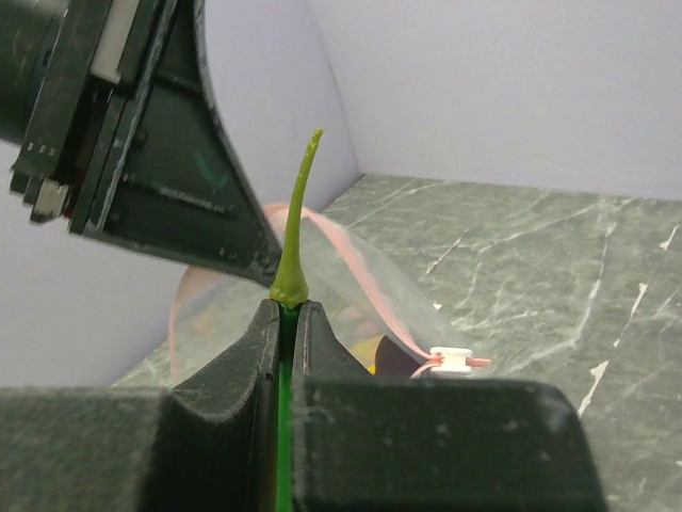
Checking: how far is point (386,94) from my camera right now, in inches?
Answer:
30.4
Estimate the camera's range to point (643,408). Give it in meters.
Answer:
0.384
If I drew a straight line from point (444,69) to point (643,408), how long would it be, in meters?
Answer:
0.498
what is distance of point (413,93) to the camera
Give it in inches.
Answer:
29.0
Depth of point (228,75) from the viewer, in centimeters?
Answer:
67.8
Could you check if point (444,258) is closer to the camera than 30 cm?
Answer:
No
